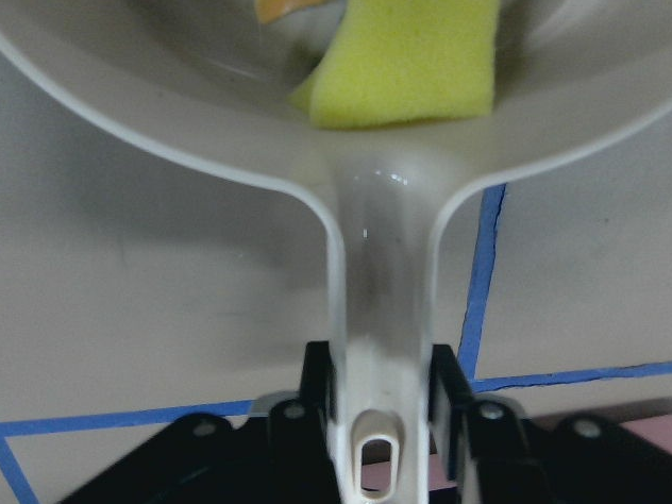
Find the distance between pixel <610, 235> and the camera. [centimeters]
Pixel <610, 235> sits about 22 cm away.
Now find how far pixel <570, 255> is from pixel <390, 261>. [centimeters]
Roughly 12 cm in a straight line.
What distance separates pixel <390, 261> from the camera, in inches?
About 6 in from the camera.
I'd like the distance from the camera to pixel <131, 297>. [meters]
Pixel <131, 297> sits about 0.20 m away.
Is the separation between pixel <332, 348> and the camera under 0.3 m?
Yes
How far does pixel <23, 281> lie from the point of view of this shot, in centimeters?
Approximately 19 cm.
